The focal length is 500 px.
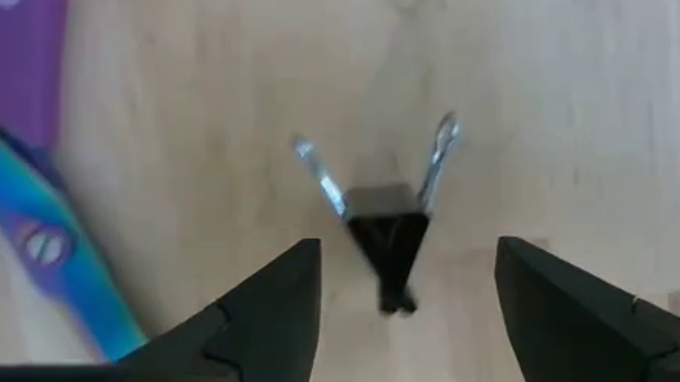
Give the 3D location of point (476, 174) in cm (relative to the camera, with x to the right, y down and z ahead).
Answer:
(3.2, -0.4, 11.5)

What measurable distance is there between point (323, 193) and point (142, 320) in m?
0.05

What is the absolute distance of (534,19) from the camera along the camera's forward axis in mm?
107

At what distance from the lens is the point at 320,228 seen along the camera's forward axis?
4.68 inches

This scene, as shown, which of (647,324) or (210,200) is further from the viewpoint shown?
(210,200)

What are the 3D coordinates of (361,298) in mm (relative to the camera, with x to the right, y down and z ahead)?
(5, 26, 122)

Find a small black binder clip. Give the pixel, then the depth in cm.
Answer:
(382, 231), 11.2 cm

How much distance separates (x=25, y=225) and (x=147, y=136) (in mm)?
32

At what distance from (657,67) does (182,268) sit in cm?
12.1

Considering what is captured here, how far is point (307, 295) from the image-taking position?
0.287ft

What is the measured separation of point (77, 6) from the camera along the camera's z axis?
11.1 centimetres

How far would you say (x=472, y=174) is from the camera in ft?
0.38

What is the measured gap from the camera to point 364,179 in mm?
116

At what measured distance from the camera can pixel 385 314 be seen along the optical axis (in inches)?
4.80

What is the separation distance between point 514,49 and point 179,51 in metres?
0.07

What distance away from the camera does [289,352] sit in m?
0.08

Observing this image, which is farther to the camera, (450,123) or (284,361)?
(450,123)

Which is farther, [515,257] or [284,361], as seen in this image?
[515,257]
